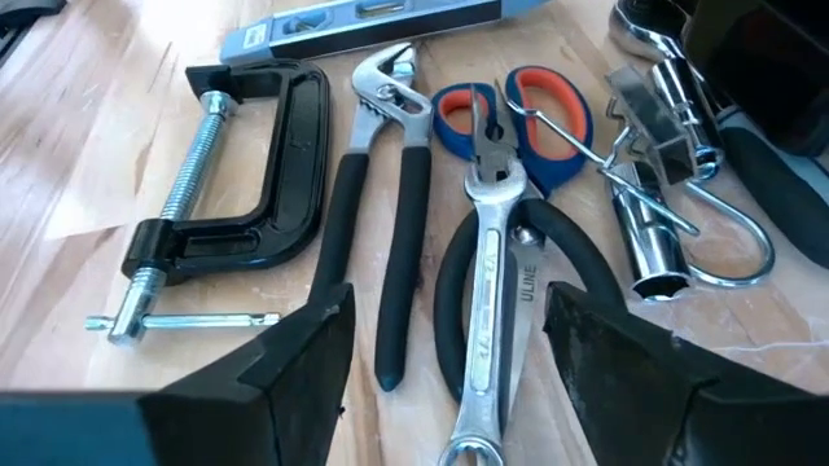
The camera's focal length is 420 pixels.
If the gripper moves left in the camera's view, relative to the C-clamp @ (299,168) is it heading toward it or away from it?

toward it

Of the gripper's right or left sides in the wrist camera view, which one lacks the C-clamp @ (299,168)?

right

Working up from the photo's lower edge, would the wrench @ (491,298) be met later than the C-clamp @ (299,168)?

no

